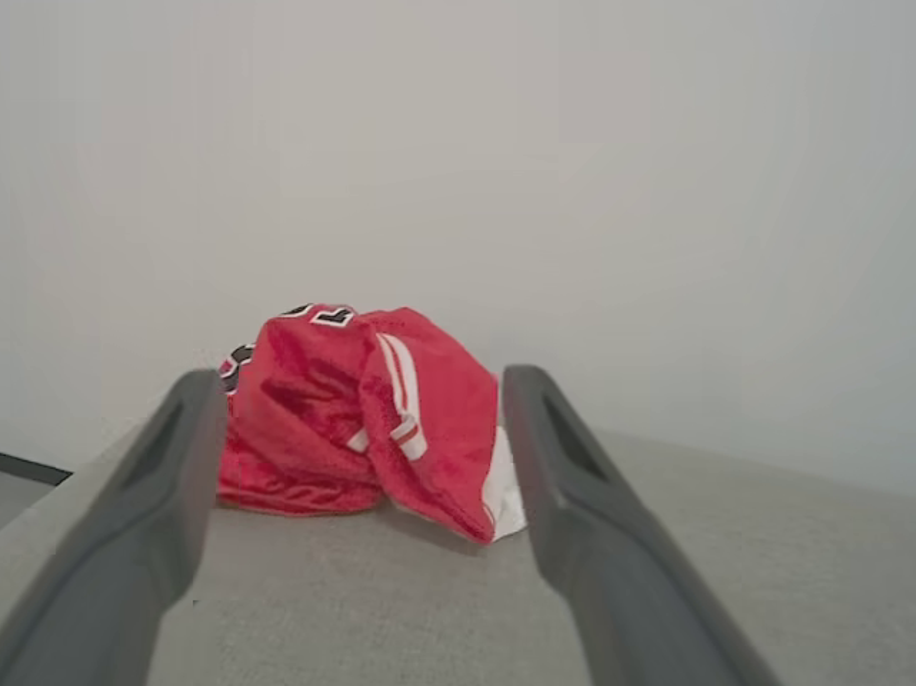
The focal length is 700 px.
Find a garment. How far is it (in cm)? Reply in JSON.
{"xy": [359, 389], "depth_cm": 37.1}
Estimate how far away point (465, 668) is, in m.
0.29
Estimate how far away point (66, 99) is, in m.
0.77
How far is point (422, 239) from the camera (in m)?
0.71
